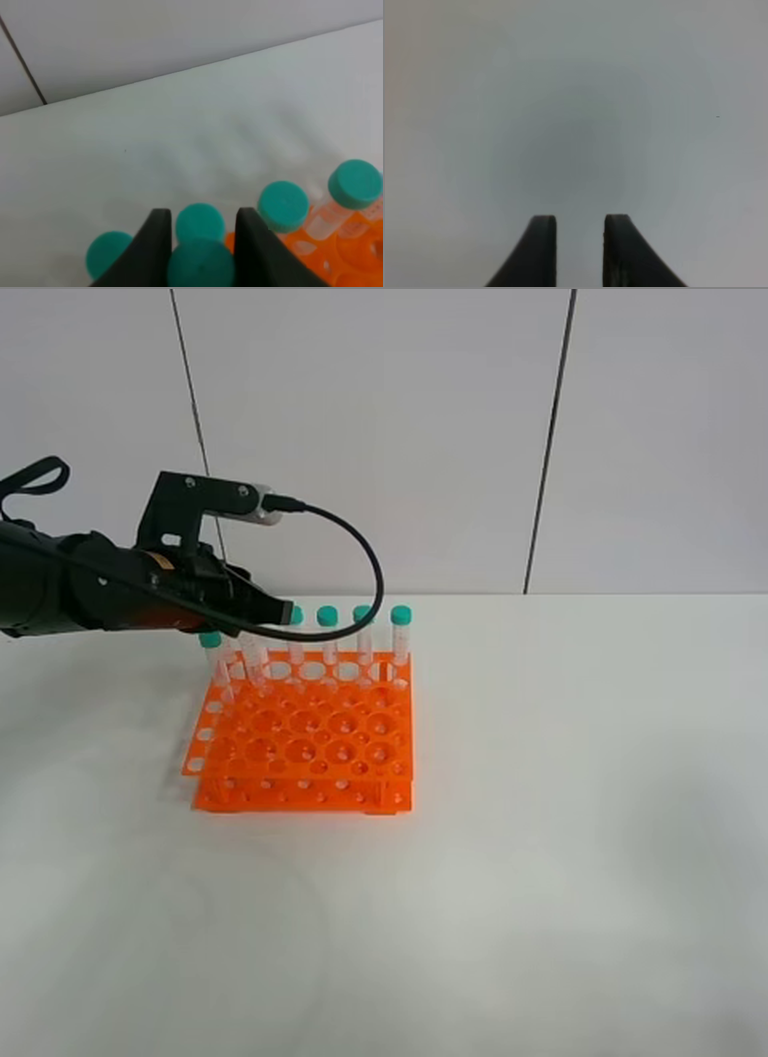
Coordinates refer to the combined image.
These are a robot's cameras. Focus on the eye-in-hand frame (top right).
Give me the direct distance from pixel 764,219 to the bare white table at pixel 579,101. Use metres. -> About 0.194 m.
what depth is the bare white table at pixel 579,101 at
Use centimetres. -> About 37.9 cm.
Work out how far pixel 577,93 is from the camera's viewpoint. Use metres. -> About 0.385 m.
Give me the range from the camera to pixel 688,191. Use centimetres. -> About 32.8 cm.
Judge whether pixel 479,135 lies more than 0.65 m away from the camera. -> Nope.
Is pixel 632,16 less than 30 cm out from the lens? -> Nope.
